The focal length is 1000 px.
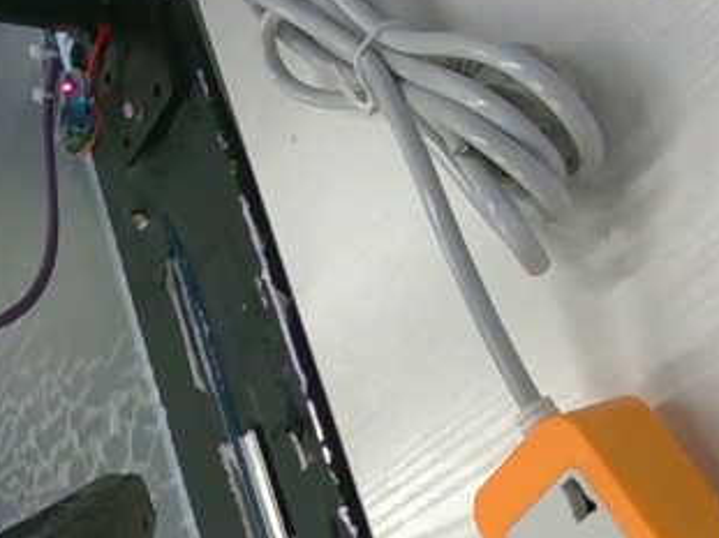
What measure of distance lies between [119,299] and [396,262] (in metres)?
0.231

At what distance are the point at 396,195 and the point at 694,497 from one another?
0.165 meters

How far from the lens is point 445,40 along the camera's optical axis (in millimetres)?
292

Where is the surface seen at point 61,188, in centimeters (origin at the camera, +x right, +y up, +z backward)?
(-17.1, 4.5, -60.3)

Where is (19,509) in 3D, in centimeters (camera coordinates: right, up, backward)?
(-22.6, -16.2, -67.4)

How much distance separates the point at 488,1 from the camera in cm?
32.6

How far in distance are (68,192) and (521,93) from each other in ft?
1.257

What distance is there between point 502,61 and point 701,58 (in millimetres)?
52

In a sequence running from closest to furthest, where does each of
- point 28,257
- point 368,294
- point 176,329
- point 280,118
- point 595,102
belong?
point 595,102
point 368,294
point 280,118
point 176,329
point 28,257

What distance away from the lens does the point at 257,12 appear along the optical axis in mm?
386

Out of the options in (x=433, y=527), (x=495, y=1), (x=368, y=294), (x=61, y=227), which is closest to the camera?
(x=495, y=1)

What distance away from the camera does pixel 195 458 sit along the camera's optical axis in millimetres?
475

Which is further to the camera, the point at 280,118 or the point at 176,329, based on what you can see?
the point at 176,329

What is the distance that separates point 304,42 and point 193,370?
6.74 inches

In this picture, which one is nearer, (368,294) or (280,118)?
(368,294)

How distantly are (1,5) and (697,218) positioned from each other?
0.363 metres

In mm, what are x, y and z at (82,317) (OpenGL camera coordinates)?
(-156, -29, -582)

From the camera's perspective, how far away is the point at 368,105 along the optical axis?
13.11 inches

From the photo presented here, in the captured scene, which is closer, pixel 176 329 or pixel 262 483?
pixel 262 483

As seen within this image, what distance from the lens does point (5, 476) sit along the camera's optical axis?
0.695 meters

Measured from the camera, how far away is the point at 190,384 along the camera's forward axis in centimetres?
47.7

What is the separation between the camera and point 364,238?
0.377 m

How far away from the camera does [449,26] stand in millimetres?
341
